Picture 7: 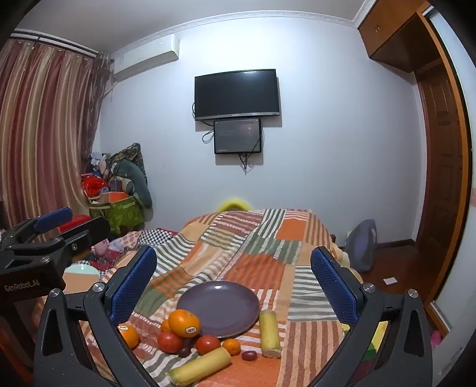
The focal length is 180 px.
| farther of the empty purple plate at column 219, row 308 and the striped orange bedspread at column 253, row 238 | the striped orange bedspread |
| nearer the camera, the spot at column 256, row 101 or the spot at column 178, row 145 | the spot at column 256, row 101 |
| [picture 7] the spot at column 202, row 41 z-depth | 4.4 feet |
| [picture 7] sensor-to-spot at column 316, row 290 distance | 1.3 feet |
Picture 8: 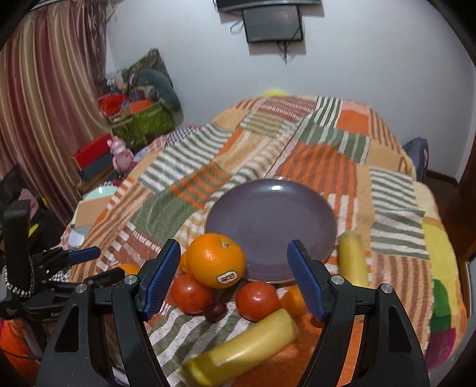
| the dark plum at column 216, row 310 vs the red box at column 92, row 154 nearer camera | the dark plum |
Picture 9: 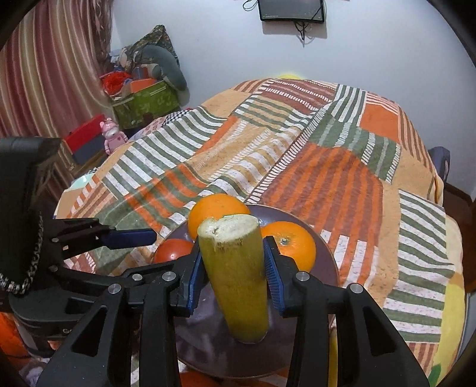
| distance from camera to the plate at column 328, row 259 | 0.5 feet |
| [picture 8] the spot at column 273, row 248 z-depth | 0.8 feet |
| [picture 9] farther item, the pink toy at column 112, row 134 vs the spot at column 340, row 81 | the spot at column 340, row 81 |
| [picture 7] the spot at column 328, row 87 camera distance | 4.1 feet |
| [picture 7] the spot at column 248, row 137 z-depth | 4.7 feet |
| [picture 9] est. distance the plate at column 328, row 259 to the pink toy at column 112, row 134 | 3.2 feet |
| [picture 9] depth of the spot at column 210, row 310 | 0.5 feet |
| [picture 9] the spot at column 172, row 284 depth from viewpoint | 0.2 feet |
